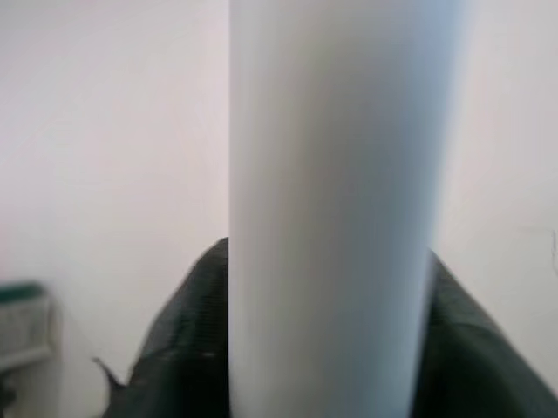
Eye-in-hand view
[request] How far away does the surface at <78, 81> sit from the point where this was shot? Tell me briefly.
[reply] Maybe 820 mm.
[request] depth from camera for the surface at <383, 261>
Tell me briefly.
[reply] That's 61 mm.
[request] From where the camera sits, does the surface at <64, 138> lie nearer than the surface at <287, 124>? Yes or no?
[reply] No.
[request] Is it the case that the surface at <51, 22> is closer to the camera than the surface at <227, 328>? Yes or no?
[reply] No.
